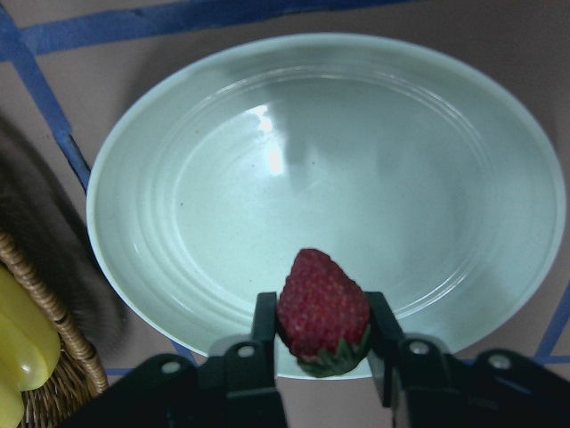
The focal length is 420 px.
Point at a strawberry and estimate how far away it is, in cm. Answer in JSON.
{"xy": [323, 311], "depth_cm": 12.8}
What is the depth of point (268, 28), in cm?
14.0
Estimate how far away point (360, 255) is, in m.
0.205
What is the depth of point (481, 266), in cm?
19.5
